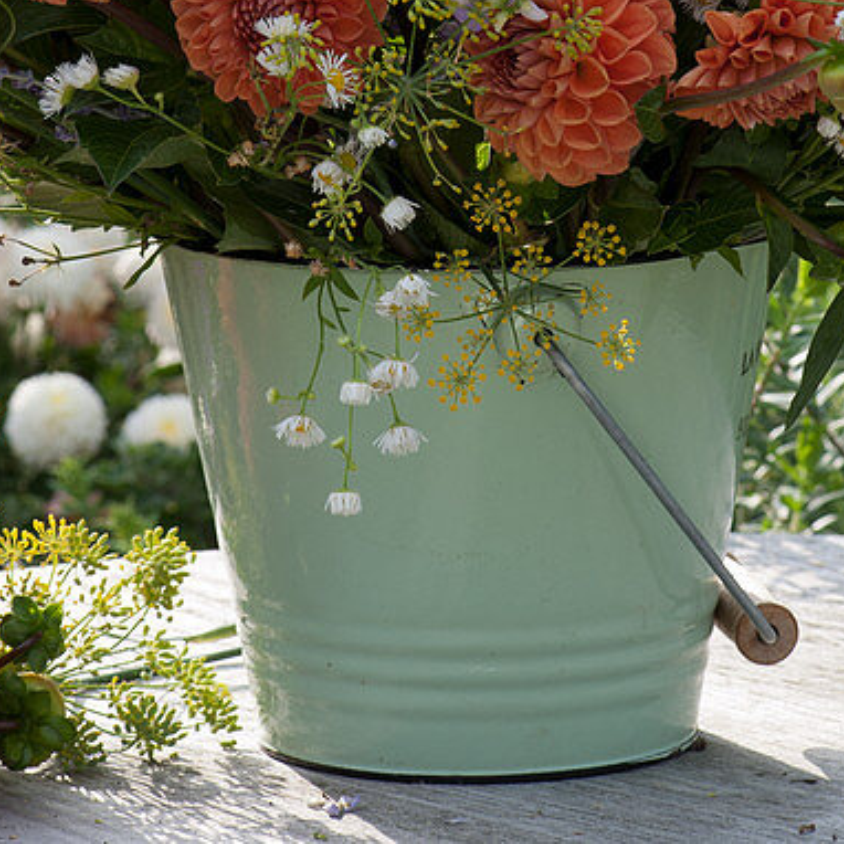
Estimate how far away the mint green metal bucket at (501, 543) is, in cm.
239.4
